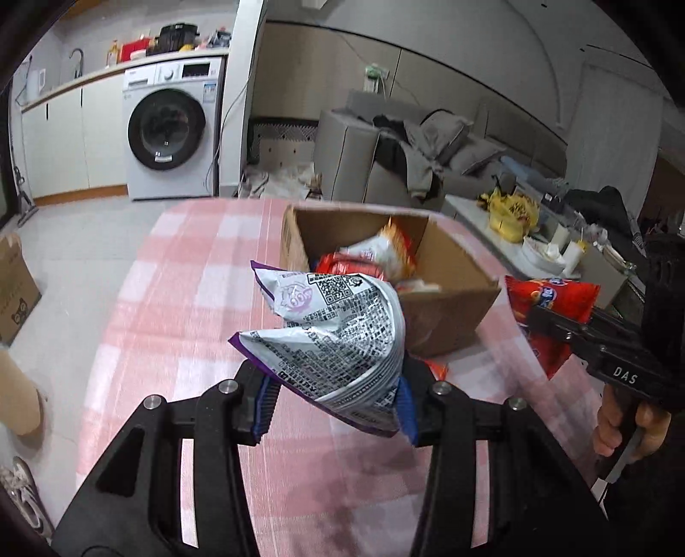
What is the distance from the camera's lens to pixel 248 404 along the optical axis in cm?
7.1

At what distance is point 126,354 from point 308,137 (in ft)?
7.229

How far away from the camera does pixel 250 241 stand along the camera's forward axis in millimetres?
492

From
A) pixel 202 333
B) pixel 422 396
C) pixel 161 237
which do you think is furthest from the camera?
pixel 161 237

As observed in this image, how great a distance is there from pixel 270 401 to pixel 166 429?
38 mm

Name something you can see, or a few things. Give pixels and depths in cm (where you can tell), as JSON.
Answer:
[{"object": "pink checked cloth", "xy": [180, 300], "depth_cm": 33.1}, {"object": "washing machine", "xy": [167, 129]}, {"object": "red bag", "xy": [552, 300]}, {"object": "grey sofa", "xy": [346, 158]}, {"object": "open cardboard box", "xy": [450, 309], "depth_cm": 27.6}]

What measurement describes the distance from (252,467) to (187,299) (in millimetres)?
247

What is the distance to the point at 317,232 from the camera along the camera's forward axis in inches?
14.21

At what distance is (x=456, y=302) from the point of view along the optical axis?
0.273 meters

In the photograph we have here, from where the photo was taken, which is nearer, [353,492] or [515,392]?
[353,492]

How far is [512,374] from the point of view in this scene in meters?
0.332

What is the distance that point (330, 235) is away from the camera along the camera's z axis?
37.1 cm

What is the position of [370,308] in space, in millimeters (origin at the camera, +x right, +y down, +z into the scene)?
(12, 14, 95)

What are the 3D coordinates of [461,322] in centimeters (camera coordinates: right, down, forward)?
(15.8, 6.7, 30.6)

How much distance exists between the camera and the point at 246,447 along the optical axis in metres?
0.203

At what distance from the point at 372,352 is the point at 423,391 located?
0.074 ft

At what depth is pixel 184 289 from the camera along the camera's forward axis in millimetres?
352
